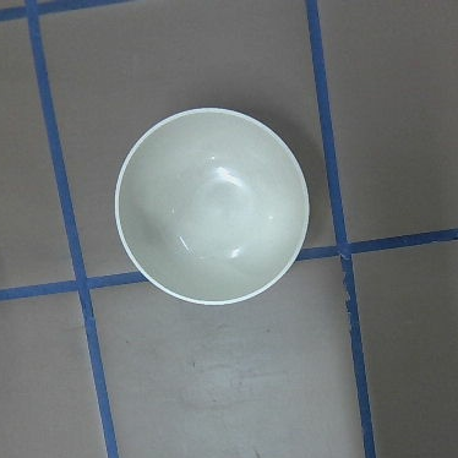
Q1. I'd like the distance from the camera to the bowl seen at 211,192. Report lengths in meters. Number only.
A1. 0.508

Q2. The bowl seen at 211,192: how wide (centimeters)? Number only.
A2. 15.3

